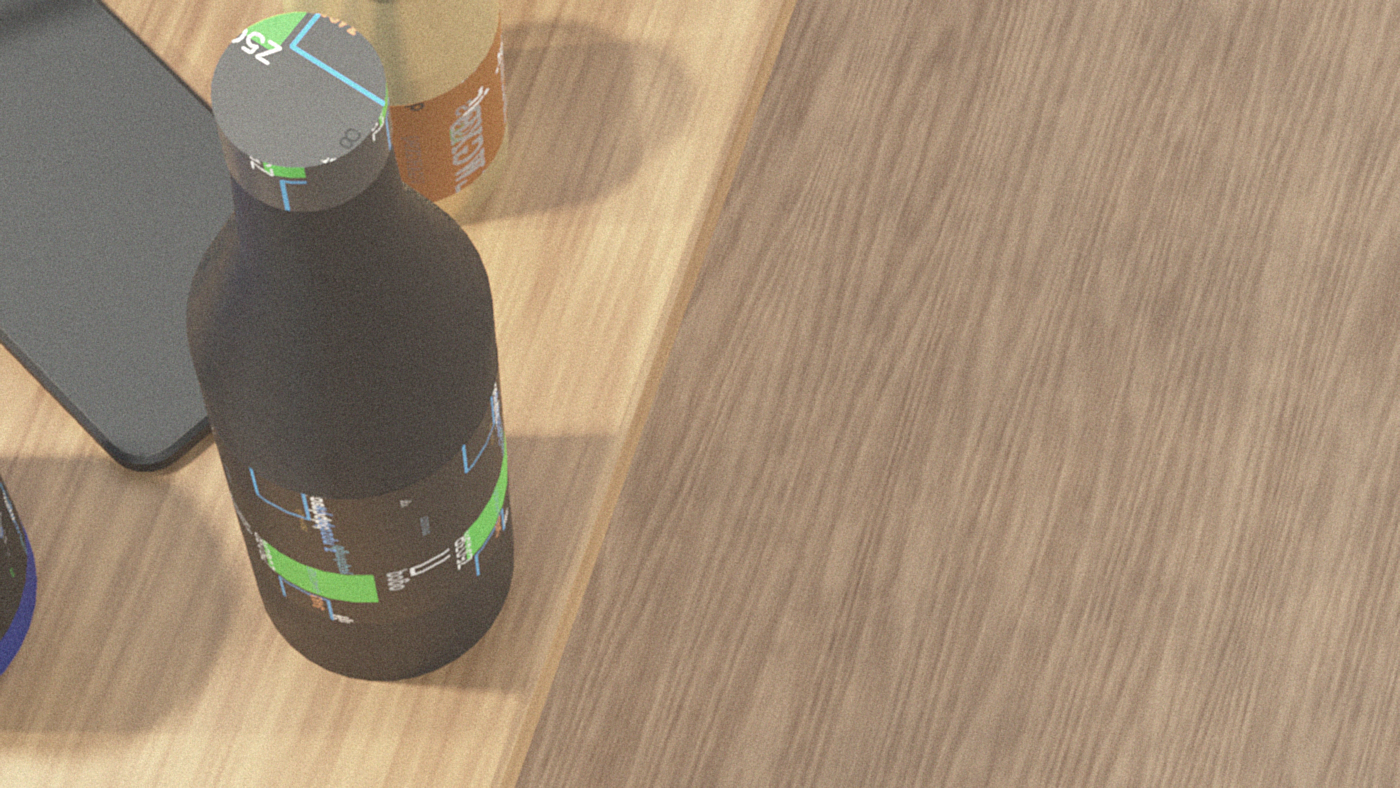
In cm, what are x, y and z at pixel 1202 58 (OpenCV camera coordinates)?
(24.9, -16.6, 173.7)

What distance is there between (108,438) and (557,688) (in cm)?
80.3

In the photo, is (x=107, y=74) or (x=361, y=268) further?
(x=107, y=74)

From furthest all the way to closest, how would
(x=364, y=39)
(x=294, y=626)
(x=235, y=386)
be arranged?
(x=294, y=626), (x=235, y=386), (x=364, y=39)

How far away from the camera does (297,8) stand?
0.775 metres

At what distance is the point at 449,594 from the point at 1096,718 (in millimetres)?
878

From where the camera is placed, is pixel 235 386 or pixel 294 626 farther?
pixel 294 626

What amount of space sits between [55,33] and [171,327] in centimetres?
8.5

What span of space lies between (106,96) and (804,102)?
900mm

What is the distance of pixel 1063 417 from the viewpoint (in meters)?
1.660

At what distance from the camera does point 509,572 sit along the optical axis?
0.802m

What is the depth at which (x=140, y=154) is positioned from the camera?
2.762 feet

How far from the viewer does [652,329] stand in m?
0.836

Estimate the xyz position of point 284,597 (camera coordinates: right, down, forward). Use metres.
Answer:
(-0.091, 0.045, 0.768)

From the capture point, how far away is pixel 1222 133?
172.1cm

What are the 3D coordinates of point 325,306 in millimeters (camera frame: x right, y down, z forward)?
(-69, -16, 643)

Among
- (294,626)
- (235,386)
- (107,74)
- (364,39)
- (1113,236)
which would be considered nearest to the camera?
(364,39)

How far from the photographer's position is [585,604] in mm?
1619

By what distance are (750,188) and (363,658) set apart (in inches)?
36.93

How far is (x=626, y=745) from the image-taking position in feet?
5.227

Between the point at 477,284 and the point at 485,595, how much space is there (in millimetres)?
124

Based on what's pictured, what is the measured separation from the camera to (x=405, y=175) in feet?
2.677
